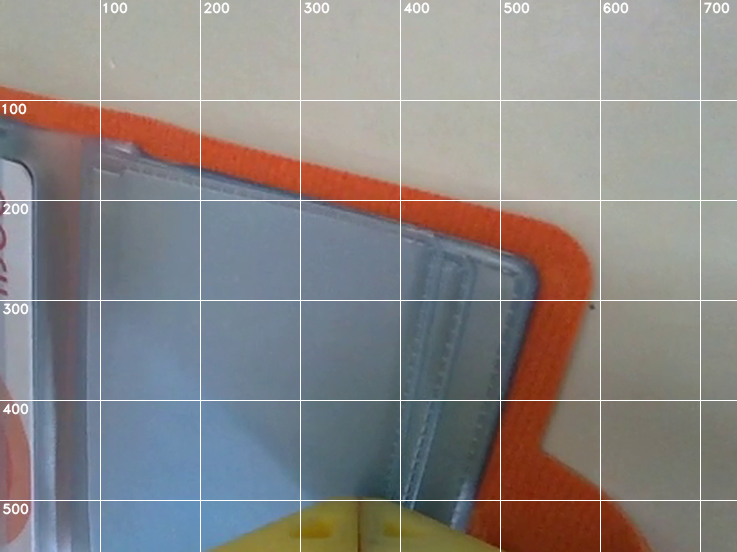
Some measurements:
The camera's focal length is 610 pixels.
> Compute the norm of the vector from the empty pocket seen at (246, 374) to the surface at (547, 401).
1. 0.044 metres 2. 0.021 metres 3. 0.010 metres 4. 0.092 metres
1
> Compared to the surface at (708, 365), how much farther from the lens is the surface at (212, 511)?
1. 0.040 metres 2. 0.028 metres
2
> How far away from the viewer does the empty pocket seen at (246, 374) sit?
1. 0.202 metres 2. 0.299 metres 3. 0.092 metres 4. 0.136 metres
3
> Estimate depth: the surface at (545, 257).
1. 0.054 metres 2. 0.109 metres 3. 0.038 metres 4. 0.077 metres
4
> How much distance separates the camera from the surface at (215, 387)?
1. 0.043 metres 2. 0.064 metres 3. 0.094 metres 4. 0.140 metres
3
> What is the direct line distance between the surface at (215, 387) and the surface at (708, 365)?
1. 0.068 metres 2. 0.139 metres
1
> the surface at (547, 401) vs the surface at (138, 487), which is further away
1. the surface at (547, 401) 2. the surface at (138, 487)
2
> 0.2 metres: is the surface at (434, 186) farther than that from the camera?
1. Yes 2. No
2
